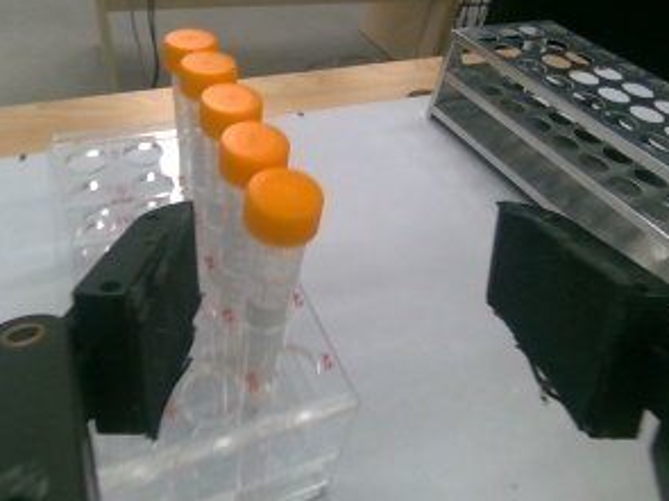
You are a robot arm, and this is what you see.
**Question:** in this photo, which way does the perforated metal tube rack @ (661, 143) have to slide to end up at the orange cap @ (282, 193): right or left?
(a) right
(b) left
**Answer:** (b) left

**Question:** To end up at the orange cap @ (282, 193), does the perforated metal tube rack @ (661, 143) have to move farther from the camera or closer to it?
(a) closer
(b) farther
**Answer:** (a) closer

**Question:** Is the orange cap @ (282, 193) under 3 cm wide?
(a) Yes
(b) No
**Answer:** (a) Yes

